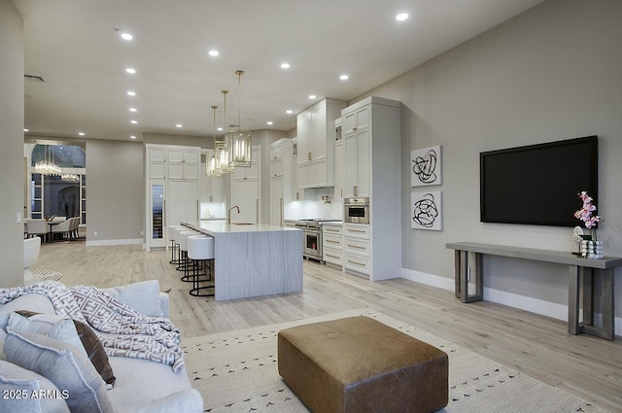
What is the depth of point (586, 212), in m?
3.102
